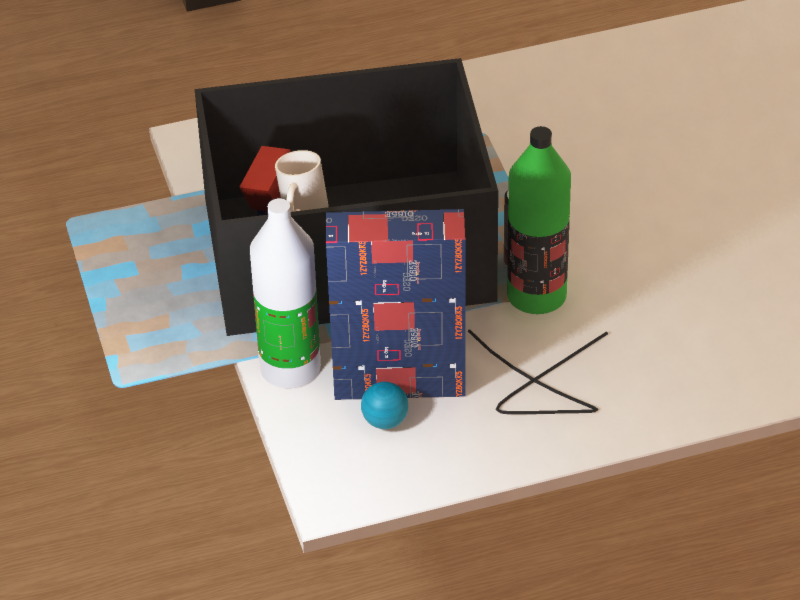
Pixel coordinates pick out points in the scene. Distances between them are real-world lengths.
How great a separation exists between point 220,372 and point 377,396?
1.309 m

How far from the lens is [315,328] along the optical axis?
358.6 cm

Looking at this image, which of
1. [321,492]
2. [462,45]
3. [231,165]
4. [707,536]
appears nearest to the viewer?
[321,492]

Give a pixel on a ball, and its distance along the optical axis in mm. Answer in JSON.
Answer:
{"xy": [384, 405], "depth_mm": 3528}

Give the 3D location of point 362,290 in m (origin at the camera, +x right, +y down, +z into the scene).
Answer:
(-0.051, -0.013, 3.464)

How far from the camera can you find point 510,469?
351.6cm

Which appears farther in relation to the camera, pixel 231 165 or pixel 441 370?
pixel 231 165

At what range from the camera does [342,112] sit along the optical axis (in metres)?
3.831

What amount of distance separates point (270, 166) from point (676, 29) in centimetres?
84.7

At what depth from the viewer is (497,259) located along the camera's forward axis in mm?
3688

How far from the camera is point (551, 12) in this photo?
18.253 feet

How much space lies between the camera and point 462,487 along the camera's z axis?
349.5cm

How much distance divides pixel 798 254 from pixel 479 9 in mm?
1901

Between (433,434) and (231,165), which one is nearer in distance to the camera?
(433,434)

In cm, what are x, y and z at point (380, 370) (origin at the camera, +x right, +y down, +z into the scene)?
(-2.7, 9.9, 357.5)

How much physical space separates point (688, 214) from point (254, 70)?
1.770 metres

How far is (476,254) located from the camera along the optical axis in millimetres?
3674

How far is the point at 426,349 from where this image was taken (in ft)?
11.637
